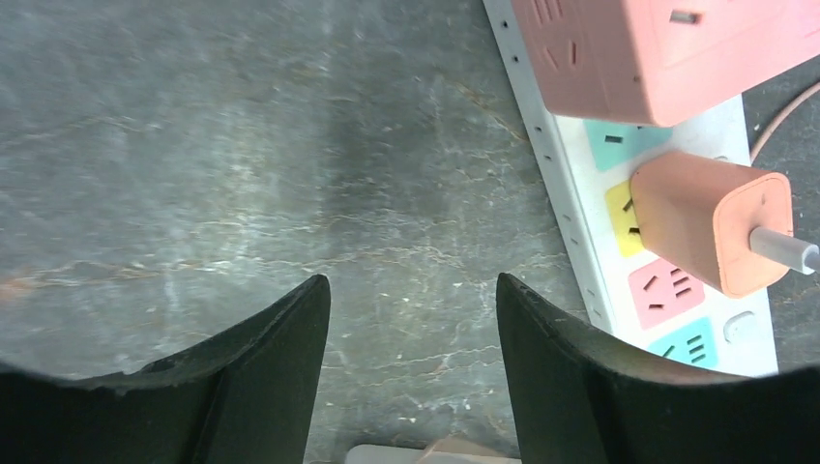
Hey, is the free outlet at column 667, row 292 within 300 millimetres of your fingertips right now? (yes/no)

yes

By how much, and which way, is the pink square adapter at column 639, row 62 off to the side of the gripper, in millimetres? A rough figure will do.

53 millimetres to the right

is the plug at column 704, row 198 on the gripper's right side
(yes/no)

yes

Distance the end effector must still advance to draw level with the pink square adapter at column 639, row 62, in millimetres? A rough figure will do.

approx. 10 millimetres

